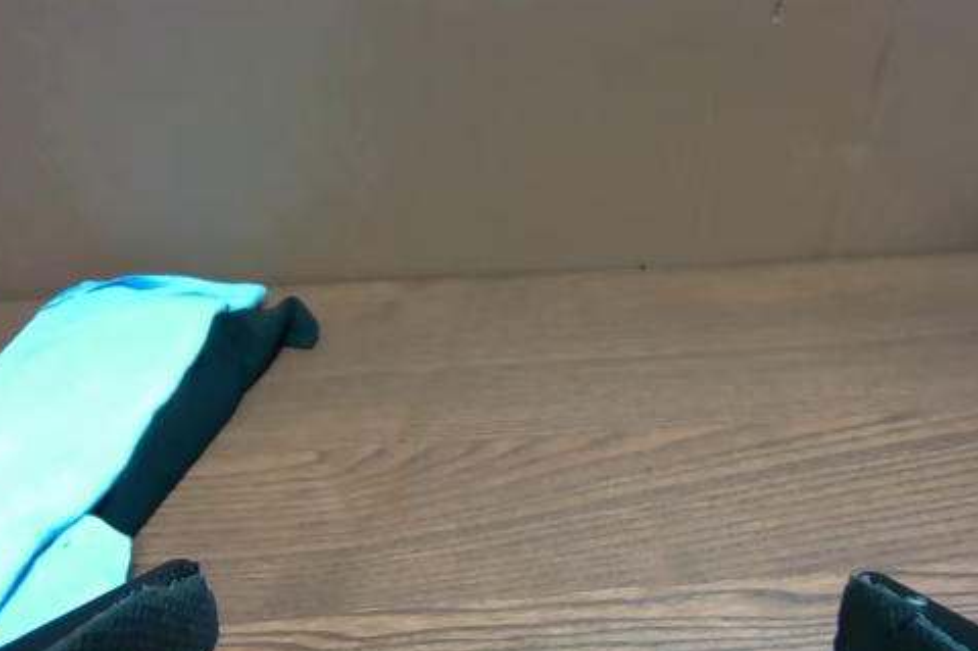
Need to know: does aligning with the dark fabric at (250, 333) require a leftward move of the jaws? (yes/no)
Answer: Yes.
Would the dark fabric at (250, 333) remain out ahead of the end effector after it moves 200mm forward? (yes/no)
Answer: Yes.
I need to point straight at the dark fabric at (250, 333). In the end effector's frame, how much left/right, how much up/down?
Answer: 202mm left, 121mm down.
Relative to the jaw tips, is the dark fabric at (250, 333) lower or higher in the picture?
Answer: Higher.
